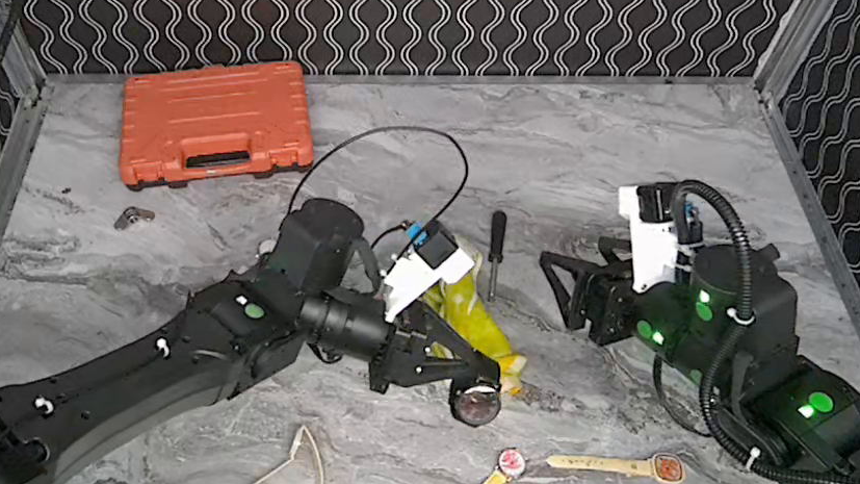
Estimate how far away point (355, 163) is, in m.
1.132
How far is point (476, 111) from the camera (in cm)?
120.4
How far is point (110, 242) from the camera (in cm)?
104.6
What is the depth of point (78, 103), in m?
1.210
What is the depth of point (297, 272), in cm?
63.4
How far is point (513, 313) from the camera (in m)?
0.979
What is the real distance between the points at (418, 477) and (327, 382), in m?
0.148
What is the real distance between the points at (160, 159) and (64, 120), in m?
0.224
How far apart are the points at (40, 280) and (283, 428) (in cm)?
38.4
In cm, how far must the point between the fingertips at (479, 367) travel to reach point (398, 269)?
12.7
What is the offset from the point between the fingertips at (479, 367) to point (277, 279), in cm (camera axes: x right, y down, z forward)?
-18.0, -9.2, -6.8
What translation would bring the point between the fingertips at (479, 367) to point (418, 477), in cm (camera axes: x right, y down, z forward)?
-4.6, 15.8, 14.1
